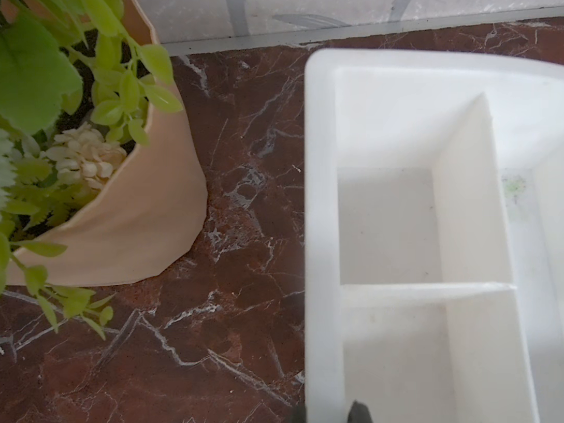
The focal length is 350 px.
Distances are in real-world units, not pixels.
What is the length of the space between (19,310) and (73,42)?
0.312 meters

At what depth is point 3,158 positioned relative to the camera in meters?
0.128

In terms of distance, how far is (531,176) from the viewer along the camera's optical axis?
0.166m

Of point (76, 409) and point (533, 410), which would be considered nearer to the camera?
point (533, 410)

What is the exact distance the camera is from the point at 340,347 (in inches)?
3.42

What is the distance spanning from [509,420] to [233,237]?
11.71 inches

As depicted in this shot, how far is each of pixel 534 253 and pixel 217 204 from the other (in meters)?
0.300

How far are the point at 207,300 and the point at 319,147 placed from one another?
0.910ft

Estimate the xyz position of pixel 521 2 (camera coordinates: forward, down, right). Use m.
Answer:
(0.450, -0.271, 0.333)

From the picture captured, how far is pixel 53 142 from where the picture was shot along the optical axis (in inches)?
8.30

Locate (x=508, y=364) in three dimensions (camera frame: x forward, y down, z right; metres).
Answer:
(0.110, 0.050, 0.079)

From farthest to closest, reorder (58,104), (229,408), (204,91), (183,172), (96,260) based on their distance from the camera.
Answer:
1. (204,91)
2. (229,408)
3. (183,172)
4. (96,260)
5. (58,104)

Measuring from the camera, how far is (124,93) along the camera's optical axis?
0.170 m

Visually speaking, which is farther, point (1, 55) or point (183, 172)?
point (183, 172)

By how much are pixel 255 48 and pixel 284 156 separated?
0.141 m

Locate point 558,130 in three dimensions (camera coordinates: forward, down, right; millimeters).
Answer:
(144, -35, 127)

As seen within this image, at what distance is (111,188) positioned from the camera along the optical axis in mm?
198

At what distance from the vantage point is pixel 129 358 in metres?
0.346

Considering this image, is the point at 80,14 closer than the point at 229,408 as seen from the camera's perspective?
Yes

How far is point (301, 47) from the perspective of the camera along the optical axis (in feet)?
1.442

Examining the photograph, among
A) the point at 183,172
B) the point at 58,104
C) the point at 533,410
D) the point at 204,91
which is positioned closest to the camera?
the point at 533,410

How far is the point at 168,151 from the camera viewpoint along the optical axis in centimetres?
23.9

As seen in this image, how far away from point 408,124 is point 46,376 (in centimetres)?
38.1
